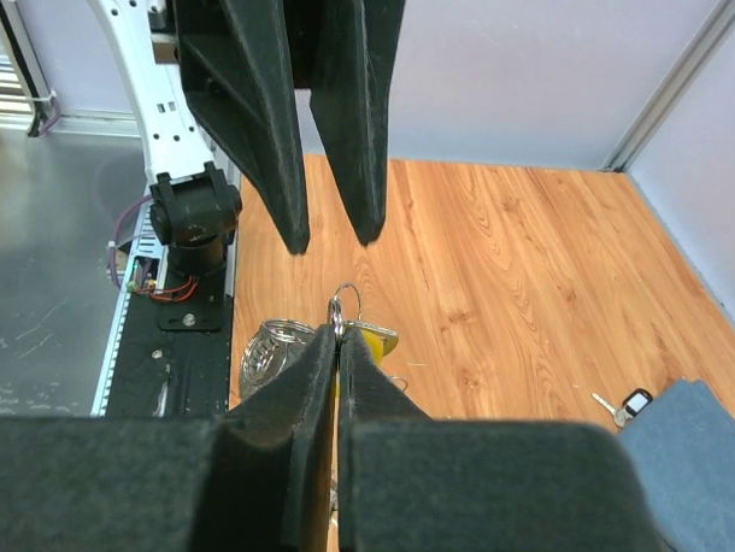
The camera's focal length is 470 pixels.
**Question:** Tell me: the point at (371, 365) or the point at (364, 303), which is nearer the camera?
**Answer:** The point at (371, 365) is closer to the camera.

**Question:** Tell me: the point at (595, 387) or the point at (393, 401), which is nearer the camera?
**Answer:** The point at (393, 401) is closer to the camera.

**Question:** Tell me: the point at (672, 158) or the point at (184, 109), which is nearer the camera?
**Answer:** The point at (184, 109) is closer to the camera.

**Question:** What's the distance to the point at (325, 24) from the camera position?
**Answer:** Around 6 in.

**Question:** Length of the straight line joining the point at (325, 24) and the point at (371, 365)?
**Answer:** I'd say 4 in.

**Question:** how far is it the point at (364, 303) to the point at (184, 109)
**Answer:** Approximately 12 in.

